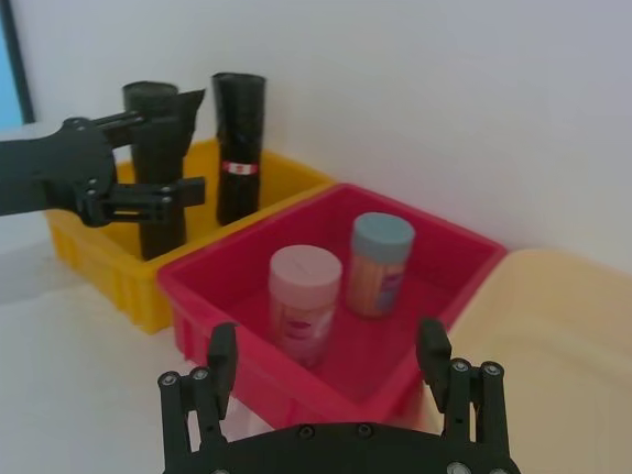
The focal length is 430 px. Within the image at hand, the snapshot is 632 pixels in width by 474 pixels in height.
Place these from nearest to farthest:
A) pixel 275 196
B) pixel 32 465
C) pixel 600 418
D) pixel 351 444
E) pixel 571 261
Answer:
pixel 351 444, pixel 32 465, pixel 600 418, pixel 571 261, pixel 275 196

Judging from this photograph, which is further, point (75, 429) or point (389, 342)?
point (389, 342)

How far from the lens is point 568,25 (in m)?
0.31

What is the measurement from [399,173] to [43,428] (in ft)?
1.17

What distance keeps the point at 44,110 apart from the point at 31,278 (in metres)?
0.56

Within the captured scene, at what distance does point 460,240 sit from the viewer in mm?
392

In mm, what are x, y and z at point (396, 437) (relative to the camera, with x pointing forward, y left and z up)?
(108, -20, -50)

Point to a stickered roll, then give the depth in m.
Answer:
(238,141), 0.420 m

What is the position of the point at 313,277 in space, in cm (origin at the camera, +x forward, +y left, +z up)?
(28.7, 0.2, -2.7)

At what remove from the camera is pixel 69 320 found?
34.0 centimetres

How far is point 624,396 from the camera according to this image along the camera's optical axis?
337mm

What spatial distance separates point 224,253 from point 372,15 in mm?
253

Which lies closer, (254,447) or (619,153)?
(254,447)

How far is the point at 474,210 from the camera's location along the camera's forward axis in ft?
1.32

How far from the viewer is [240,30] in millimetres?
475

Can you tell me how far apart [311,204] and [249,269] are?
3.47 inches

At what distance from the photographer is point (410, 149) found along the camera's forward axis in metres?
0.42

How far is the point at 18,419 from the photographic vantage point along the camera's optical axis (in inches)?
10.66
